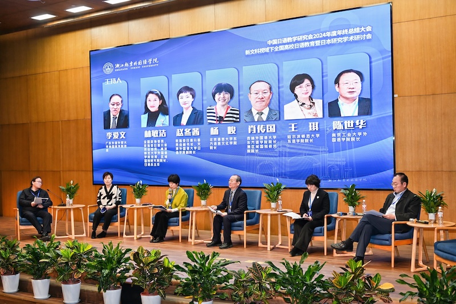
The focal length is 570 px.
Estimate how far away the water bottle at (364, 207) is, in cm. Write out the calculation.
Edge pixels: (363, 199), (364, 214)
True size ≈ 22.0 cm
Size in the image = sqrt((364 - 363)^2 + (214 - 199)^2) = 15 px
Depth = focal length * true size / size in the image = 570 * 22.0 / 15 = 836.0 cm
